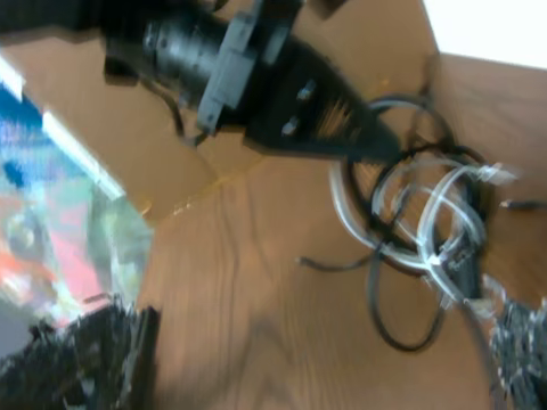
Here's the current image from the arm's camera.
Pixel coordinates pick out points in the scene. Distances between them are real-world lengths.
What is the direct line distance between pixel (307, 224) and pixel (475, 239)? roughly 380 millimeters
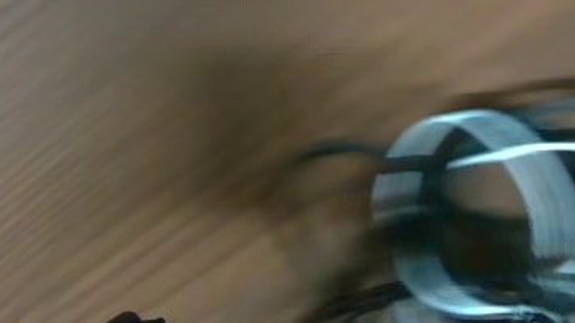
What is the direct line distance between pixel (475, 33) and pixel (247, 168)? roughly 128 millimeters
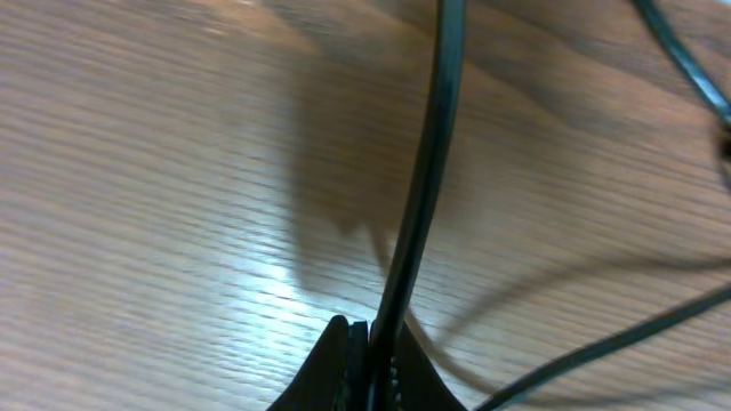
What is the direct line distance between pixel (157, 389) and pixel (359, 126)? roughly 121 millimeters
